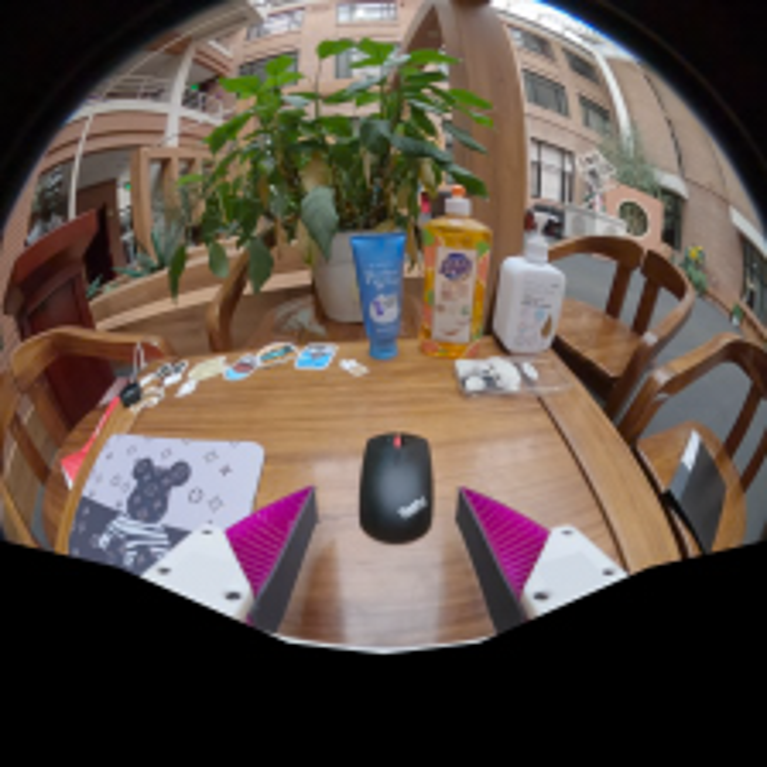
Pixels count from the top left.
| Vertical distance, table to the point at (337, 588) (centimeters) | 0.0 |
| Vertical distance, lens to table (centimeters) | 21.3 |
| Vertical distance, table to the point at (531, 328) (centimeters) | 4.5 |
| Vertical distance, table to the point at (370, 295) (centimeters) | 8.8 |
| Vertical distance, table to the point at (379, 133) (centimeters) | 35.1 |
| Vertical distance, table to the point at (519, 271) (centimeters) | 12.2 |
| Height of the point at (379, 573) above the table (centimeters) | 0.0 |
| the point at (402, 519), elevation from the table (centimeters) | 2.0 |
